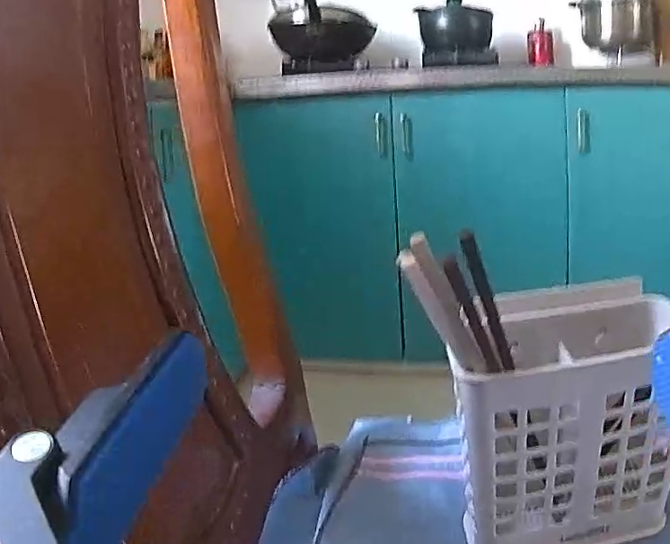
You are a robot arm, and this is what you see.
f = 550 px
What distance separates the white slotted utensil basket located at x=560, y=459 from the camera?
290 mm
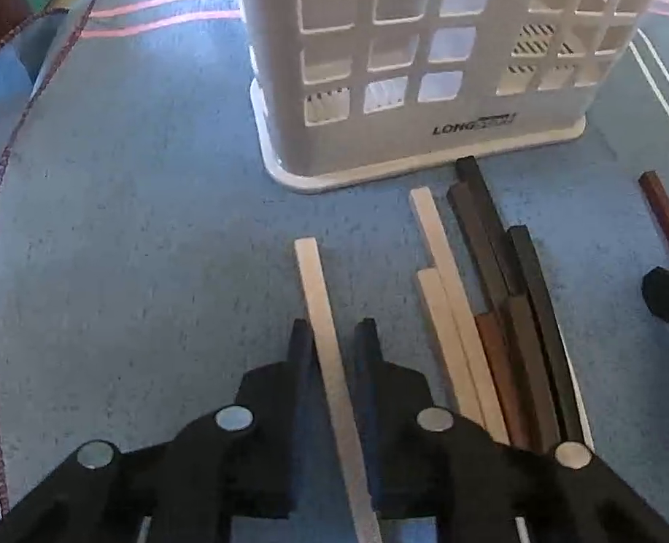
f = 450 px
What distance separates the spot at pixel x=321, y=371 from the camera?
128 mm
